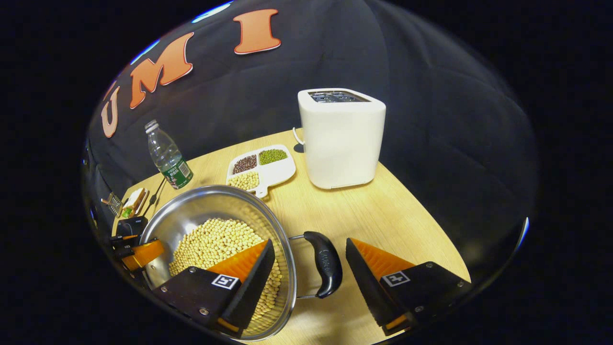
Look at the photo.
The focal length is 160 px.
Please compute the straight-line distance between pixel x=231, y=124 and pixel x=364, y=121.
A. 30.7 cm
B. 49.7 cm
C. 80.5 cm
B
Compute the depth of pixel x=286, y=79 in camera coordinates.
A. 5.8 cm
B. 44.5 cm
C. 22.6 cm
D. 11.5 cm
B
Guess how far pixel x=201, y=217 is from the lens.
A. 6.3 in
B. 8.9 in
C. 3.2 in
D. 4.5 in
B
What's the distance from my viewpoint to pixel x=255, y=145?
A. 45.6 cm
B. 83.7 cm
A
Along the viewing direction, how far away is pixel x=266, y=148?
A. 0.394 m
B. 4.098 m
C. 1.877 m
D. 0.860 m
A
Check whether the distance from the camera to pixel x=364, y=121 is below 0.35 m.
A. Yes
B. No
A
